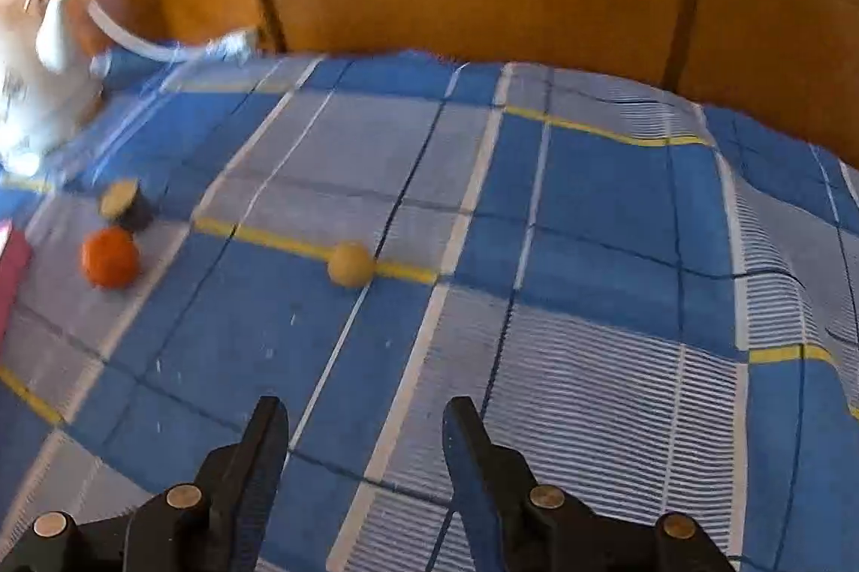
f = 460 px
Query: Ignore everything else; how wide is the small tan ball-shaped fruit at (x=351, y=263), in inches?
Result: approx. 0.9 inches
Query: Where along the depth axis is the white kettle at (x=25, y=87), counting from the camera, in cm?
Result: approx. 33.2 centimeters
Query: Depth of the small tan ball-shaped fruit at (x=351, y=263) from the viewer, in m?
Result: approx. 0.236 meters
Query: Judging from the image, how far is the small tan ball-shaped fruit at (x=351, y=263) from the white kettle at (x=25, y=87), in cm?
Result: approx. 38.6 centimeters
